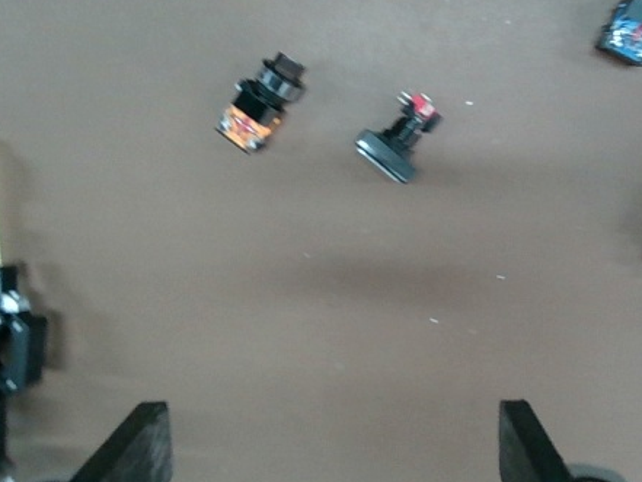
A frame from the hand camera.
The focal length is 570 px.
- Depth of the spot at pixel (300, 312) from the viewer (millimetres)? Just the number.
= 496
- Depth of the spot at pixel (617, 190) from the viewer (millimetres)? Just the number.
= 425
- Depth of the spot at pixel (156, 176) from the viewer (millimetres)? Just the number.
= 483
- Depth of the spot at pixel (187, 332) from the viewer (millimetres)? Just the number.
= 519
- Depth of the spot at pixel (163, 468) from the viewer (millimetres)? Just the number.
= 154
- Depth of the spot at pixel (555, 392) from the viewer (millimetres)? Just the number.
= 480
